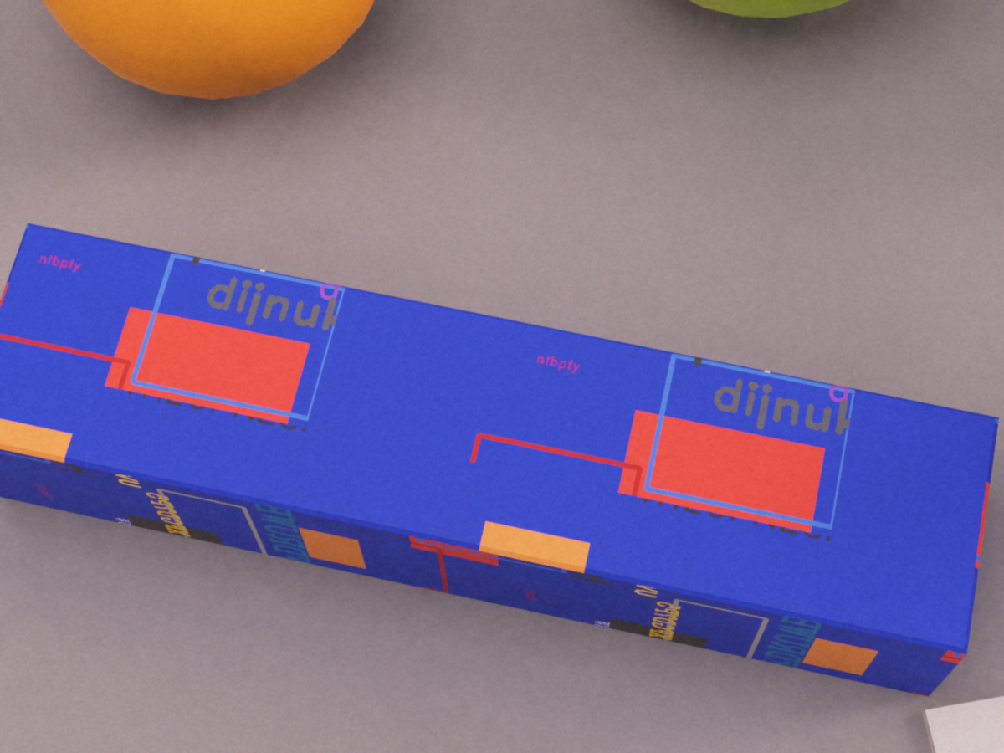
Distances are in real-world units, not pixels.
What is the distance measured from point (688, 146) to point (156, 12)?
119 millimetres

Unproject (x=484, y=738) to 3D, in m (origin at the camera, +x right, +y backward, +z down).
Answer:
(-0.003, -0.366, 0.070)

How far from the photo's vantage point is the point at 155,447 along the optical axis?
35.0 cm

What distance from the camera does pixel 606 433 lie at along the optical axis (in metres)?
0.350

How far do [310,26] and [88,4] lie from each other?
1.73 inches

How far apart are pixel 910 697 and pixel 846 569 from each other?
4.3cm

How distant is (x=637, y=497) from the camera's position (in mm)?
345

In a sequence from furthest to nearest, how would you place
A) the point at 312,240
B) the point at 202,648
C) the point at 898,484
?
the point at 312,240
the point at 202,648
the point at 898,484

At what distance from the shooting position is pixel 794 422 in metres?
0.350

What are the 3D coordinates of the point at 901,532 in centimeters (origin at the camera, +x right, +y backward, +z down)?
(7.2, -34.2, 2.8)

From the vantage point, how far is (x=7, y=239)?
0.407m

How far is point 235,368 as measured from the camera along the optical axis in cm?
35.6

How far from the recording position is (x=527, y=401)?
35.2cm

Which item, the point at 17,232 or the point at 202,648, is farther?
the point at 17,232

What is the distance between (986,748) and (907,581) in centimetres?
4.5

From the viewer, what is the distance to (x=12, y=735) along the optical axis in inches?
14.46

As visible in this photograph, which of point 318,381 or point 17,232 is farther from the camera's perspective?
point 17,232

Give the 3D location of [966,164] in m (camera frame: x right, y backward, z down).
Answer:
(0.101, -0.411, -0.046)

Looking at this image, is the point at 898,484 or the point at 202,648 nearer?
the point at 898,484

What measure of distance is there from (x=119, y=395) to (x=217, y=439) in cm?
2.1

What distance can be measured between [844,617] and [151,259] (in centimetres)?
14.7

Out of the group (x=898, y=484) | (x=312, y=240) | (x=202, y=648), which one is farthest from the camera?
(x=312, y=240)

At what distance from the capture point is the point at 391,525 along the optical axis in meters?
0.344
